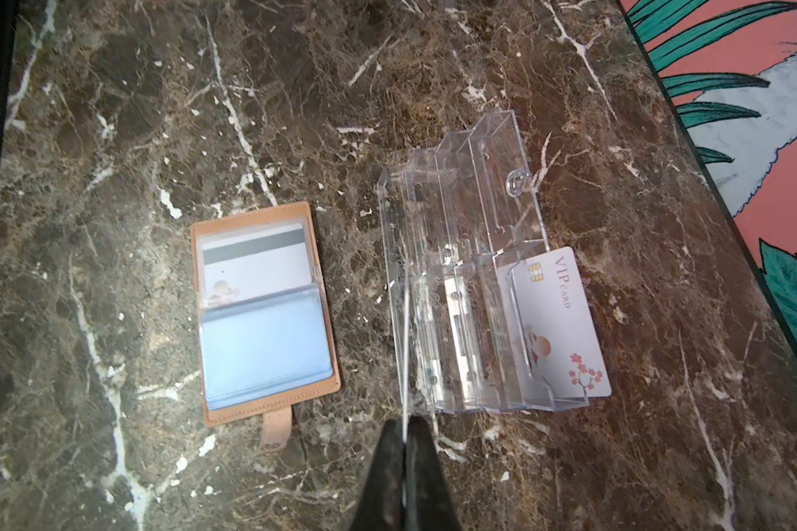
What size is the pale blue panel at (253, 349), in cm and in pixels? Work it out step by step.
Real span ≈ 9.6 cm
Endpoints: (203, 362), (325, 331)
Span in pixels = √((325 - 203)² + (362 - 331)²) = 126 px
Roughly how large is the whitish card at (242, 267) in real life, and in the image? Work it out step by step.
Real span ≈ 9.0 cm
Endpoints: (202, 276), (308, 254)
Span in pixels = √((308 - 202)² + (276 - 254)²) = 108 px
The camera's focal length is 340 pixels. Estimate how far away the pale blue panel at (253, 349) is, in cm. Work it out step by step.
Distance = focal length × real span / span in pixels = 340 × 9.6 / 126 = 25.9 cm
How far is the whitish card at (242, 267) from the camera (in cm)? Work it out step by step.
Distance = focal length × real span / span in pixels = 340 × 9.0 / 108 = 28.3 cm
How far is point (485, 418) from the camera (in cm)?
29.1
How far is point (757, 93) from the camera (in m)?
0.369
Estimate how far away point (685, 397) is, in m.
0.316
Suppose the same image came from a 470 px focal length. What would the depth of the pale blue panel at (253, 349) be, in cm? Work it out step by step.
Distance = focal length × real span / span in pixels = 470 × 9.6 / 126 = 35.8 cm
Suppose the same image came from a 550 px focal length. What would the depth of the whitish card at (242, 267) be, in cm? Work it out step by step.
Distance = focal length × real span / span in pixels = 550 × 9.0 / 108 = 45.8 cm
